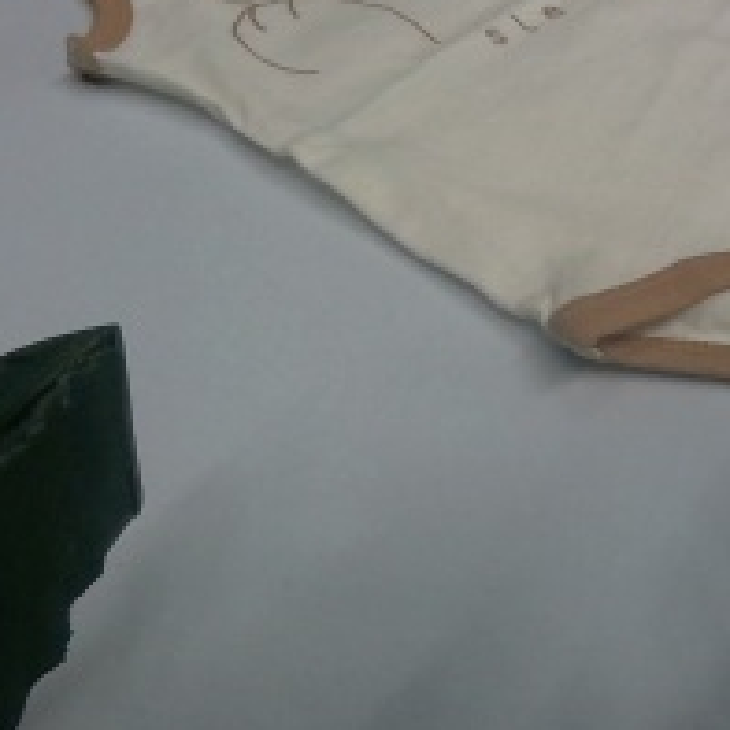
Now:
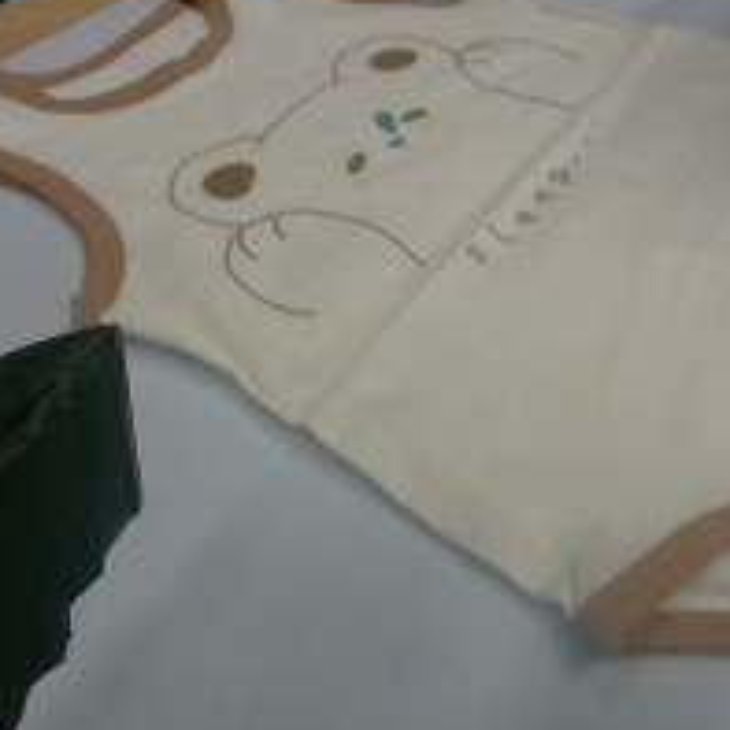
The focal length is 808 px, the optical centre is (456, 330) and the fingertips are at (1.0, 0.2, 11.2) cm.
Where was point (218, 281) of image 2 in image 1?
[223, 43]
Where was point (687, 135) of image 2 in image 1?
out of view
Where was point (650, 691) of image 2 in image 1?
[629, 406]
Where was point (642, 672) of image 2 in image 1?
[623, 390]
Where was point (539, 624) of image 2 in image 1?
[513, 339]
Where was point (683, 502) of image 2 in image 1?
[689, 243]
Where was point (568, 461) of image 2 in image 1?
[566, 201]
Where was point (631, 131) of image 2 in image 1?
out of view
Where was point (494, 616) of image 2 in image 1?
[466, 331]
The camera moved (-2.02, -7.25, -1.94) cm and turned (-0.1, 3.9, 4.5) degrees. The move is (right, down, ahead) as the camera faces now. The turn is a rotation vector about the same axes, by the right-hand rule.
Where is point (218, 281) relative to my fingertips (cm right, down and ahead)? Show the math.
Match in image 1: (223, 43)
Lens distortion: small
Corrected for the turn = (223, 43) rotated by (0.1, -3.9, -4.5) degrees = (139, 57)
Shift in y = 57 - 281 = -224 px
Pixels from centre = 57 - 330 = -273 px
Depth = (focal length × move down - pixels from centre × move ahead) / shift = (808 × (-7.25) - (-273) × (-1.94)) / (-224) = (-5858 - 529.62) / (-224) = -6387.62 / (-224) = 28.5 cm
Right of the camera = (x - centre x) × depth / focal length = (218 - 456) × 28.5 / 808 = -8.4 cm
Down from the camera = (y - centre y) × depth / focal length = (281 - 330) × 28.5 / 808 = -1.7 cm
From the fingertips = (right, down, depth) - fingertips = (-8.4, -1.7, 28.5) - (1.0, 0.2, 11.2) = (-9.4, -1.9, 17.3) cm
Between the fingers? no
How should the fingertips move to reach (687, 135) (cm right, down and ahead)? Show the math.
Match in image 1: out of view, so can't triangulate
Depth by eye ≈ 33.9 cm
Right of the camera = (x - centre x) × depth / focal length = (687 - 456) × 33.9 / 808 = 9.7 cm
Down from the camera = (y - centre y) × depth / focal length = (135 - 330) × 33.9 / 808 = -8.2 cm
From the fingertips = (right, down, depth) - fingertips = (9.7, -8.2, 33.9) - (1.0, 0.2, 11.2) = (8.7, -8.4, 22.7) cm
Between the fingers? no
